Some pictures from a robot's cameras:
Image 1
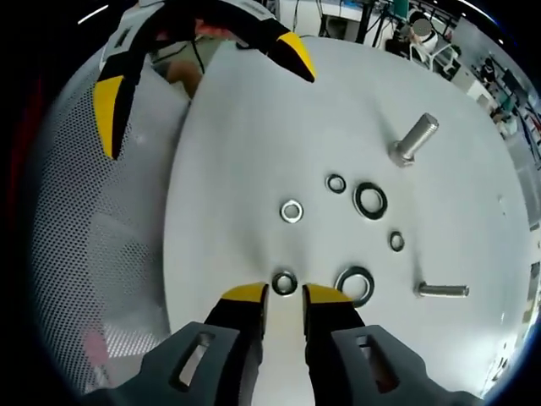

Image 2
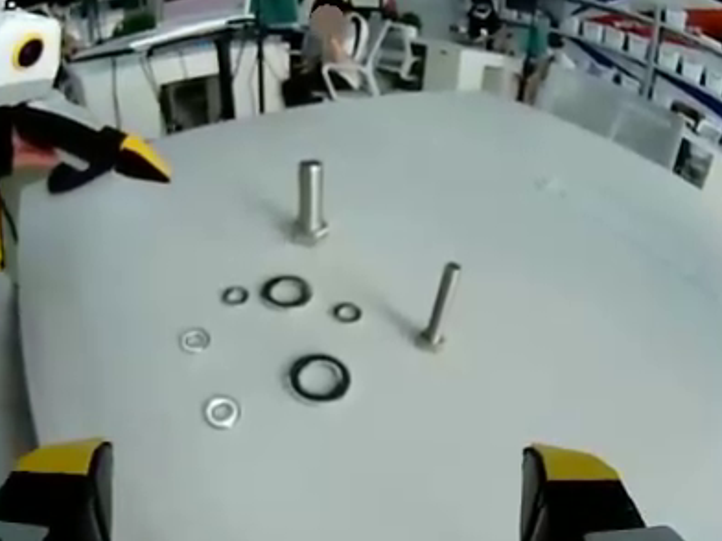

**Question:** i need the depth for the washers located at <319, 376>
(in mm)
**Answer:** around 213 mm

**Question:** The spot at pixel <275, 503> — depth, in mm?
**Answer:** around 151 mm

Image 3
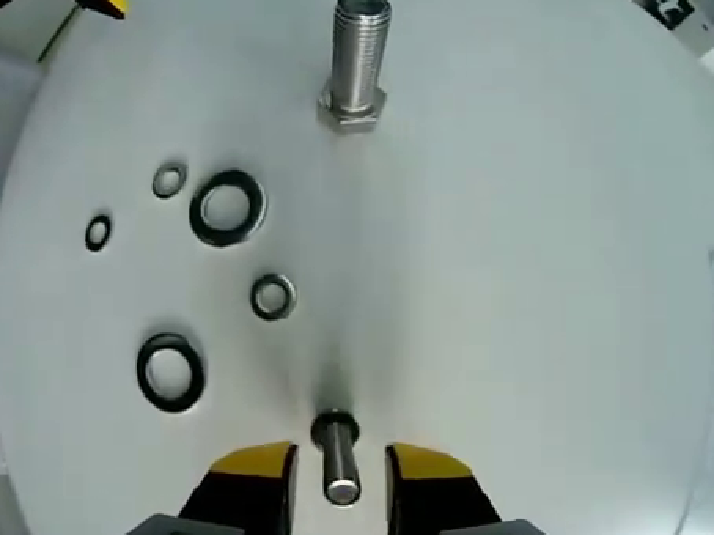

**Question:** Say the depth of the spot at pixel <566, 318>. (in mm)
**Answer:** around 144 mm

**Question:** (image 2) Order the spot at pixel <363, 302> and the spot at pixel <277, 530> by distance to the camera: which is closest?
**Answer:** the spot at pixel <277, 530>

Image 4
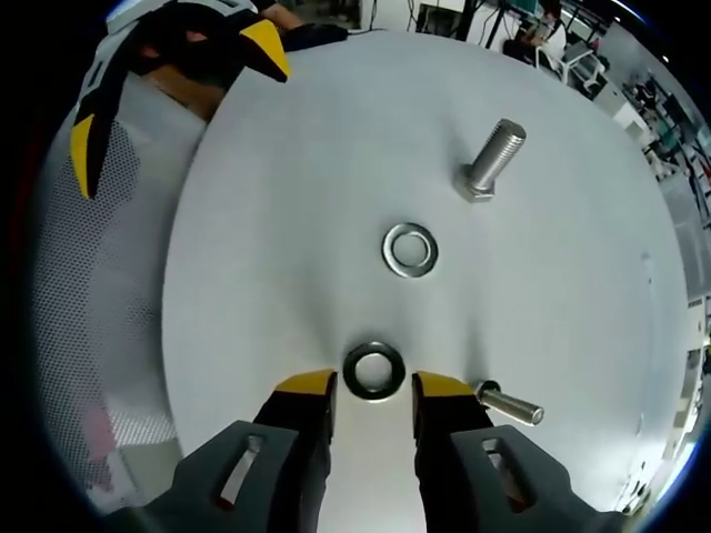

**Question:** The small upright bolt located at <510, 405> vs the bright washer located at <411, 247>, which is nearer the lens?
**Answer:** the small upright bolt

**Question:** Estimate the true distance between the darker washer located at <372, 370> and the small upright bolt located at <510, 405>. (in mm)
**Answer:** around 79 mm

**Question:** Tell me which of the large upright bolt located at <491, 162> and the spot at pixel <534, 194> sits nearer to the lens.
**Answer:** the large upright bolt located at <491, 162>

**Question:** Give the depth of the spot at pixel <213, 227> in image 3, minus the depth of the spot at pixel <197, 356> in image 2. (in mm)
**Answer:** -80 mm

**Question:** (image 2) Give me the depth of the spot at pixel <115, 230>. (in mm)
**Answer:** around 316 mm

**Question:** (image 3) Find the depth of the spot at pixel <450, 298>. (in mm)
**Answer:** around 139 mm

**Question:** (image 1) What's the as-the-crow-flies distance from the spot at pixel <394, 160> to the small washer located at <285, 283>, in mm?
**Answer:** around 165 mm

